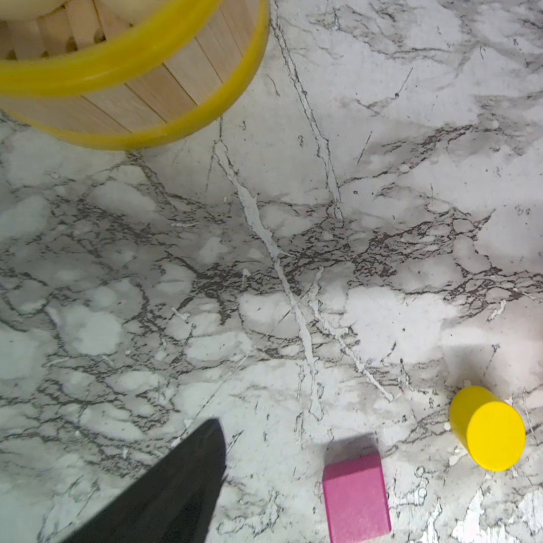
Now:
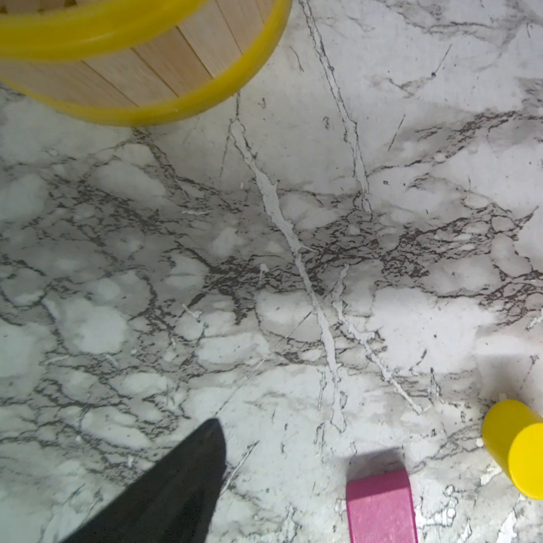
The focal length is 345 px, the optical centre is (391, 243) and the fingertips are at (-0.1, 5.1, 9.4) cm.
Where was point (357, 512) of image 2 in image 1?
[333, 492]
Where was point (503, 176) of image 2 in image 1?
[462, 183]
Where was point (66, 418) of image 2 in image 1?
[66, 414]
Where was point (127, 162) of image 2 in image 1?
[121, 182]
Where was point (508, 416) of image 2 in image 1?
[472, 400]
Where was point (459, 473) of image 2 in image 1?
[429, 455]
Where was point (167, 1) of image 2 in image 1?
[154, 43]
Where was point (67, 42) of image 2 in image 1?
[68, 81]
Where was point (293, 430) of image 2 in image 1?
[274, 419]
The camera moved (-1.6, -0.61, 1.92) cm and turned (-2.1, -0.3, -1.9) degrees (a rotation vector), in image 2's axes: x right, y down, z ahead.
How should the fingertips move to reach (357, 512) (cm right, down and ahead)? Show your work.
In image 1: (333, 492)
Lens distortion: small
Corrected for the turn = (333, 492) rotated by (2.1, 0.3, 1.9) degrees = (328, 471)
Shift in y = 471 - 512 = -41 px
Pixels from centre = 471 - 243 = 228 px
Depth = (focal length * move down - pixels from centre * move ahead) / shift = (345 * (-0.61) - 228 * 1.92) / (-41) = (-210.45 - 437.76) / (-41) = -648.21 / (-41) = 15.8 cm
Right of the camera: about -1.6 cm
Down from the camera: about 11.5 cm
Offset = (right, down, depth) - fingertips = (-1.6, 11.5, 15.8) - (-0.1, 5.1, 9.4) = (-1.5, 6.4, 6.4) cm
Between the fingers? no
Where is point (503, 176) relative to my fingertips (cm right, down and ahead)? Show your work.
In image 1: (462, 183)
Lens distortion: small
Corrected for the turn = (462, 183) rotated by (2.1, 0.3, 1.9) degrees = (467, 172)
Shift in x = 467 - 503 = -36 px
Pixels from centre = 467 - 391 = 76 px
Depth = (focal length * move right - pixels from centre * move ahead) / shift = (345 * (-1.6) - 76 * 1.92) / (-36) = (-552 - 145.92) / (-36) = -697.92 / (-36) = 19.4 cm
Right of the camera: about 6.3 cm
Down from the camera: about -3.5 cm
Offset = (right, down, depth) - fingertips = (6.3, -3.5, 19.4) - (-0.1, 5.1, 9.4) = (6.4, -8.6, 10.0) cm
Between the fingers? no
